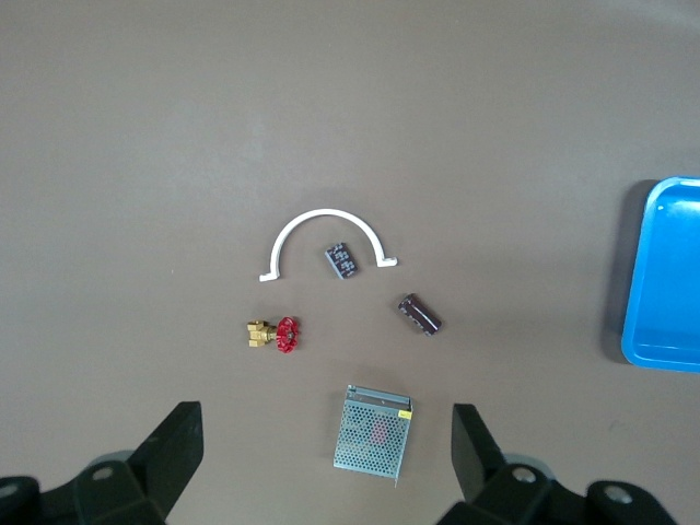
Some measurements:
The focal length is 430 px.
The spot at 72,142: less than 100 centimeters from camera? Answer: Yes.
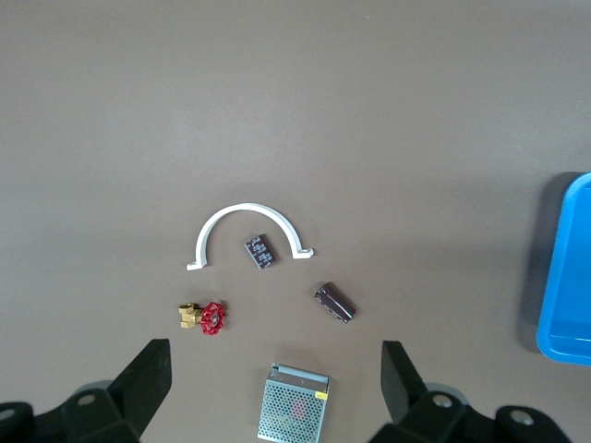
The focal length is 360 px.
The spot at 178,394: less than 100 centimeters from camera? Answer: Yes.
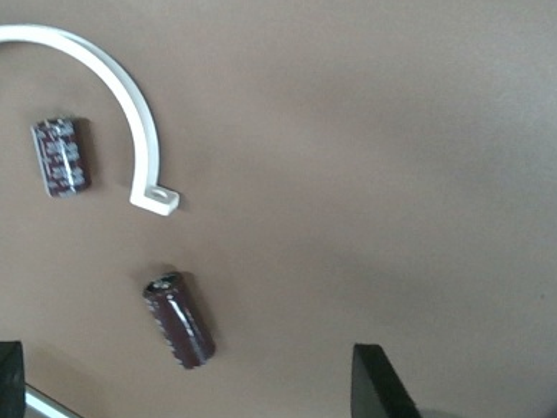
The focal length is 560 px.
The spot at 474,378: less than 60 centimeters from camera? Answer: Yes.
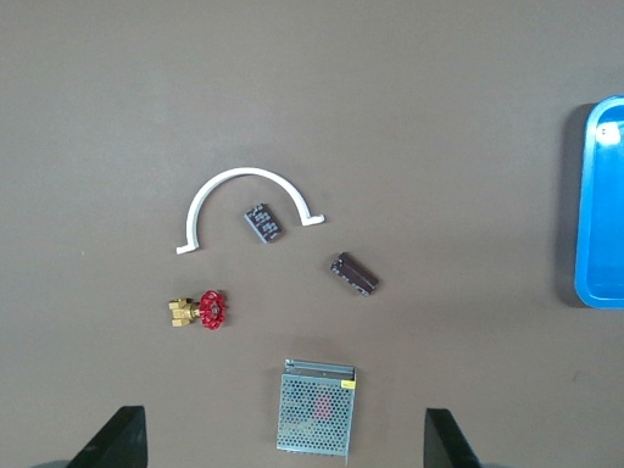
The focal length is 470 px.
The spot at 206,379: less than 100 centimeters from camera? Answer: Yes.
